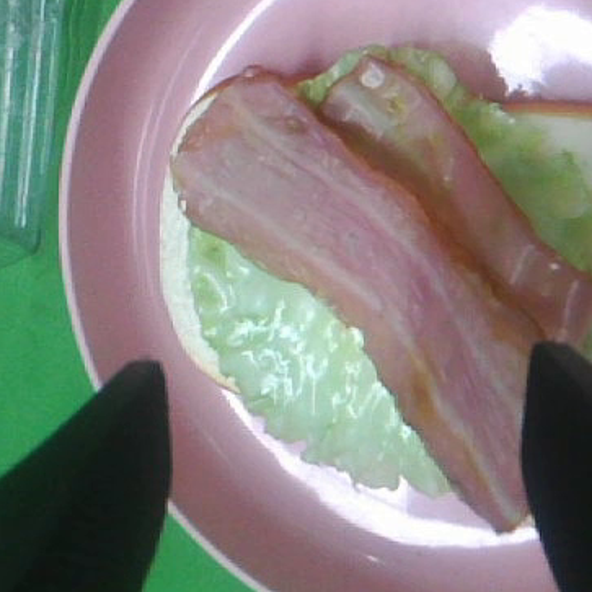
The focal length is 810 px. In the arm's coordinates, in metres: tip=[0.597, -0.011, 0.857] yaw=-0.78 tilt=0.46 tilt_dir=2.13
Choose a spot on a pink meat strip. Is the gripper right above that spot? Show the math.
Pink meat strip: at (388, 116)
Where the gripper would land: (442, 293)
Gap right in the image ≈ -0.022 m
Gap up in the image ≈ 0.031 m
Image right, in the arm's axes = (cos(yaw), sin(yaw)) = (cos(-0.78), sin(-0.78)) = (0.711, -0.703)
Image up, in the arm's axes = (-sin(yaw), cos(yaw)) = (0.703, 0.711)
Move = gap right * image right + gap up * image up = -0.022 * (0.711, -0.703) + 0.031 * (0.703, 0.711) = (0.006, 0.038) m
New position = tip + move = (0.597, -0.011) + (0.006, 0.038) = (0.603, 0.027) m
Length of the move = sqrt(0.006^2 + 0.038^2) = 0.038 m
Lined up (within 0.02 m)? 0.038 >= 0.02, so no
